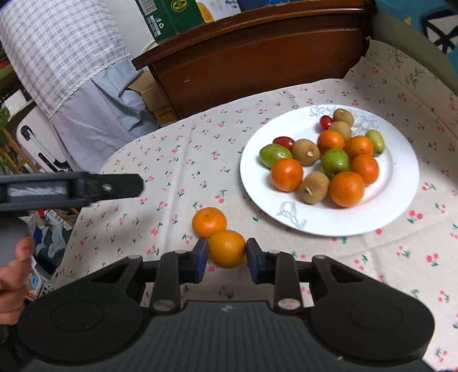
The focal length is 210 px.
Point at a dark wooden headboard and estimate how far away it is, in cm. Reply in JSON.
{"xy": [274, 47], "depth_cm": 31.6}
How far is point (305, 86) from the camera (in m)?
0.335
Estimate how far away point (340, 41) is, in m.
0.272
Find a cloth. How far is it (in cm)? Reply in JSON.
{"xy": [104, 115], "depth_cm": 53.4}
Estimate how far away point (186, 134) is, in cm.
36.5
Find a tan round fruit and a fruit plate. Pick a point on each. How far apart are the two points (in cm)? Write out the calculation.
Tan round fruit: pixel (306, 151), depth ≈ 20.4 cm
Fruit plate: pixel (387, 198), depth ≈ 15.2 cm
Offset across the image ≈ 7.8 cm
Depth offset = 20.4 − 15.2 = 5.2 cm
Total distance = √(offset across the image² + depth offset²) = √(7.8² + 5.2²) = 9.4 cm
